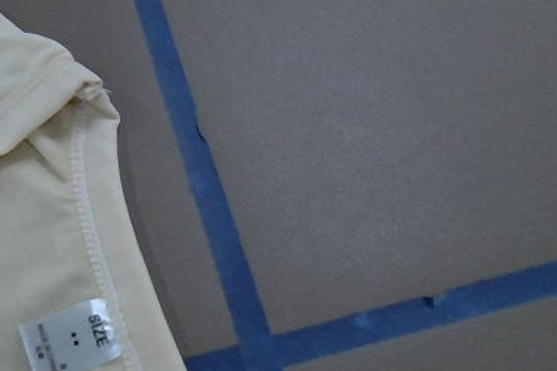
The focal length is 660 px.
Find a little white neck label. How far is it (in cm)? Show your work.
Location: (72, 341)
Edges: (27, 358), (112, 328)
Size in pixels = √((112 - 27)² + (358 - 328)²) = 90 px
True size ≈ 2.6 cm
Distance from the camera = focal length × true size / size in pixels = 660 × 2.6 / 90 = 19.1 cm
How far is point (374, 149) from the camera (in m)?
0.216
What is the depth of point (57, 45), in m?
0.235
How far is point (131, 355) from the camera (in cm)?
18.8
